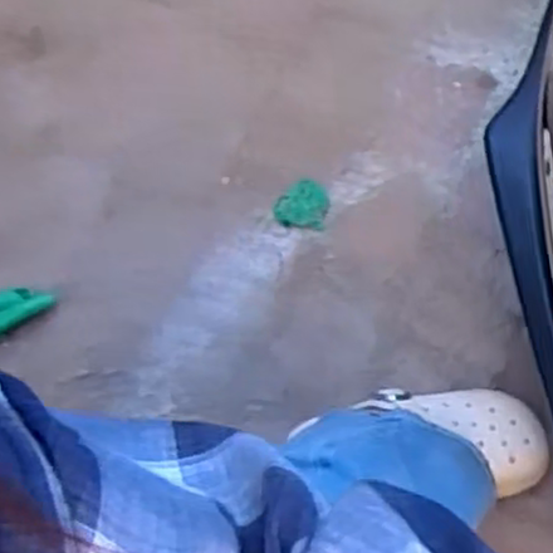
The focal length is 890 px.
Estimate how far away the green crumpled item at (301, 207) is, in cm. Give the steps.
Endpoints: (273, 205), (330, 205)
Real size ~ 6.5 cm
Apparent size = 330 - 273 = 57 px
Distance = focal length * real size / apparent size = 890 * 6.5 / 57 = 101.5 cm
